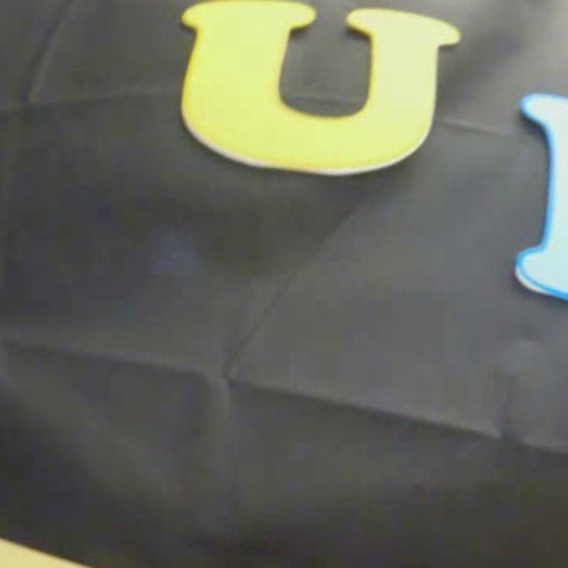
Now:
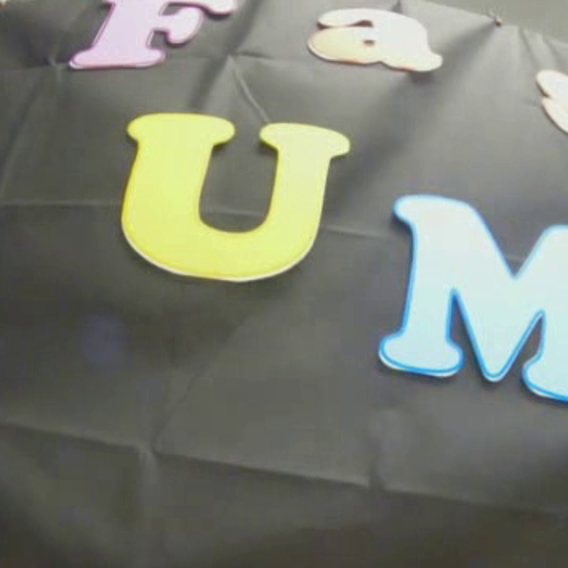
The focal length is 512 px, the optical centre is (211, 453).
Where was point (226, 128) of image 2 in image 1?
[304, 12]
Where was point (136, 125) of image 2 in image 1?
[193, 12]
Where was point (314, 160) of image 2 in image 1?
[418, 47]
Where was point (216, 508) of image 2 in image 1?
[305, 457]
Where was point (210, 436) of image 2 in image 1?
[300, 366]
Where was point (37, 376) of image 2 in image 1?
[86, 294]
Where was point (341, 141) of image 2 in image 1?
[448, 31]
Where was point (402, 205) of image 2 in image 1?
[531, 103]
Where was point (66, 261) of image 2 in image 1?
[117, 157]
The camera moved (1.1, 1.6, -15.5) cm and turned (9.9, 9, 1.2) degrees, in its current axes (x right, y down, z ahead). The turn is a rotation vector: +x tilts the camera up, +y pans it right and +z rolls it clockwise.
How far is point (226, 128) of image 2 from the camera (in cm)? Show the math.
Same point in image 1: (304, 12)
Lens distortion: too large to triangulate
Estimated depth ≈ 69.7 cm
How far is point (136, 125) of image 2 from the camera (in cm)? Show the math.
Same point in image 1: (193, 12)
Lens distortion: too large to triangulate
Estimated depth ≈ 72.4 cm
